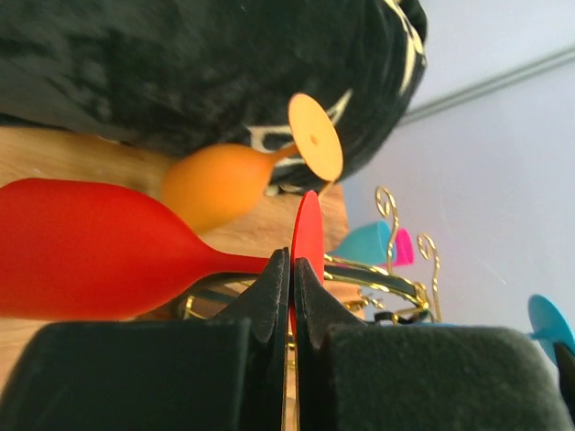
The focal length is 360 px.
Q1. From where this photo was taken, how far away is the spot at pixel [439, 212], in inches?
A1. 35.5

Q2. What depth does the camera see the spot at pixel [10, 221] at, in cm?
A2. 13.6

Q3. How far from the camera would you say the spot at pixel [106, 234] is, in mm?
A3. 143

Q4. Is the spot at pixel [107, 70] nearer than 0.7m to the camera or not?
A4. Yes.

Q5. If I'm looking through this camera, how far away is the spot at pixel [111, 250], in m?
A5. 0.141

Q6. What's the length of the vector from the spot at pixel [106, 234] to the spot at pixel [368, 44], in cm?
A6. 37.6

